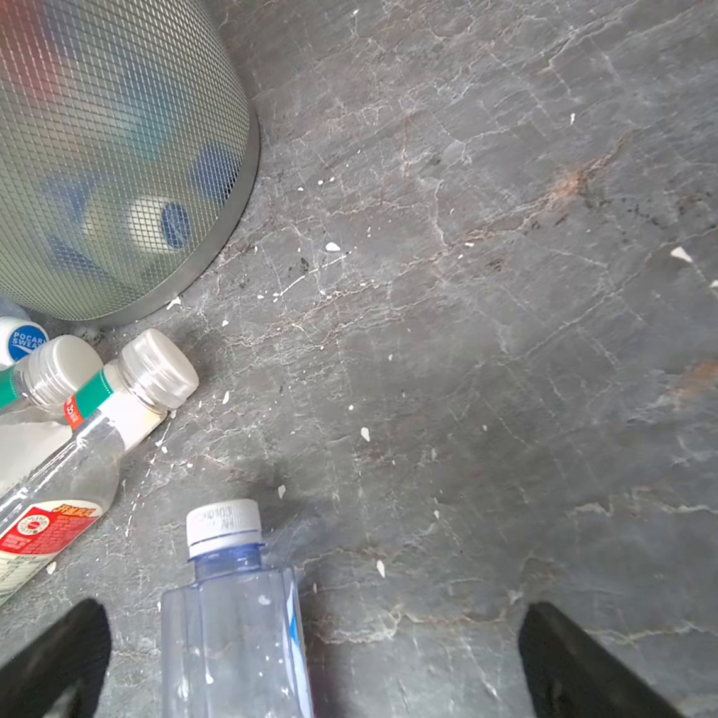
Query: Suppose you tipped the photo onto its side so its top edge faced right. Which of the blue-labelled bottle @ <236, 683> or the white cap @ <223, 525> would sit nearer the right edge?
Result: the white cap
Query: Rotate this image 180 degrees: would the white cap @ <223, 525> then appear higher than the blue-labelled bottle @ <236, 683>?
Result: no
